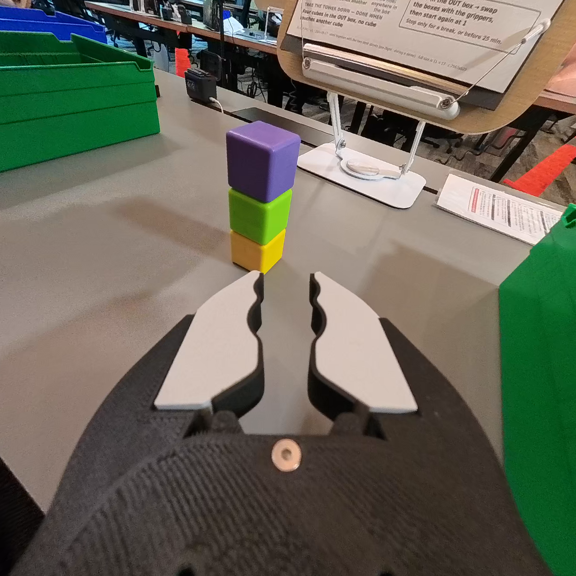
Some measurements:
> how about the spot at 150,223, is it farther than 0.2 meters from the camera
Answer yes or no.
yes
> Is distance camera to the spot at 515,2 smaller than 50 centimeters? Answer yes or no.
yes
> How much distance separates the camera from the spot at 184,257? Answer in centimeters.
25.8 centimeters
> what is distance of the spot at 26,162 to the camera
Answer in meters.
0.323 meters
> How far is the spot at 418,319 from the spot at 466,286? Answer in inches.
3.8 inches
